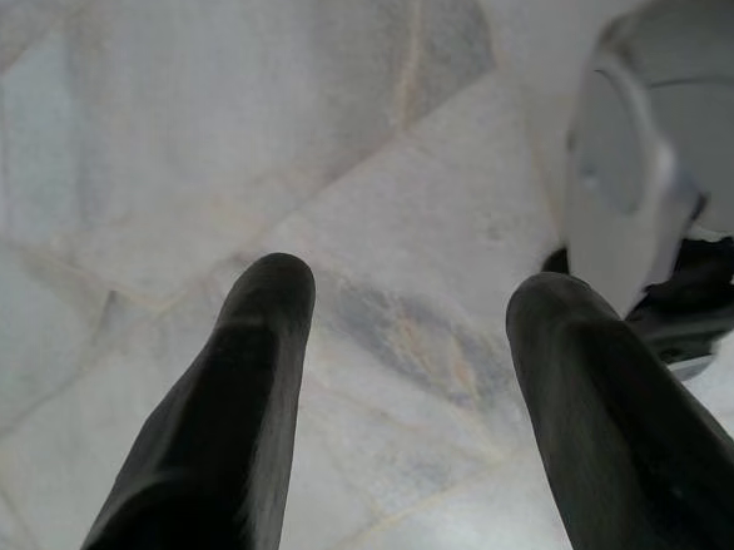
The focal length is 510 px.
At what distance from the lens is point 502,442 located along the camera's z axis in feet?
1.70

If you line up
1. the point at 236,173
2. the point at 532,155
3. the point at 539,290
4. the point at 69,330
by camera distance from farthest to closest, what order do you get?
the point at 69,330
the point at 236,173
the point at 532,155
the point at 539,290

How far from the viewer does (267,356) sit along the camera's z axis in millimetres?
69

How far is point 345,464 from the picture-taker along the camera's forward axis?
1.797ft

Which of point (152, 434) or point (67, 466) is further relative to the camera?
point (67, 466)

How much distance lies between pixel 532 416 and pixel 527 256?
16.90 inches

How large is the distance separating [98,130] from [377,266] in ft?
1.16

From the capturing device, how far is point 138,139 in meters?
0.57

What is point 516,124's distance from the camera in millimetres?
485

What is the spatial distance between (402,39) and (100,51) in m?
0.34

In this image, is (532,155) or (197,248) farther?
(197,248)

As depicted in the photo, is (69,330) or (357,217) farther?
(69,330)

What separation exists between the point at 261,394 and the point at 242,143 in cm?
51.8

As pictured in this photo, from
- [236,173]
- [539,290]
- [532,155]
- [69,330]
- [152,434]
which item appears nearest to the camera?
[152,434]

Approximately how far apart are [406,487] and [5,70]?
654 mm

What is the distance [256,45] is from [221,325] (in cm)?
52.5

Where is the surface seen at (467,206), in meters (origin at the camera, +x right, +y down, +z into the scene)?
(0.099, -0.068, 0.503)

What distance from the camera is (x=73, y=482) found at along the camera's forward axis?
620mm

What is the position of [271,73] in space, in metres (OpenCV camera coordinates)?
(-0.100, -0.210, 0.530)

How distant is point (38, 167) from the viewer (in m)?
0.60

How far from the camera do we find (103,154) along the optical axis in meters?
0.58

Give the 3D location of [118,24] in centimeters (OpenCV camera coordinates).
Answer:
(-27.4, -27.6, 55.9)

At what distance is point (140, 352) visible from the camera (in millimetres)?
588
